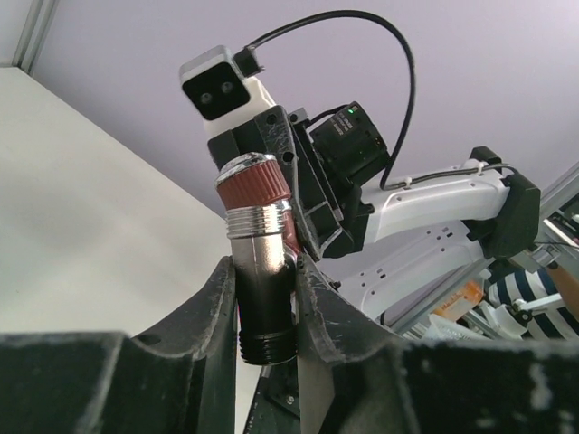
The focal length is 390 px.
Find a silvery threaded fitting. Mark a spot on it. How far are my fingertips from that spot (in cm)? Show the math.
Where the fingertips would meet: at (268, 264), depth ≈ 14.9 cm
Silvery threaded fitting: at (255, 221), depth ≈ 13.0 cm
Ahead = object depth − fingertip depth = 13.0 − 14.9 = -1.9 cm
Right of the fingertips ≈ -0.4 cm
Down from the fingertips ≈ -1.7 cm
Total distance = √(ahead² + right² + down²) = √((-1.9)² + (-0.4)² + (-1.7)²) = 2.6 cm
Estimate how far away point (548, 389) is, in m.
0.03
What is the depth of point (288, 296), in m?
0.13
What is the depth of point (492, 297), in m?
1.55
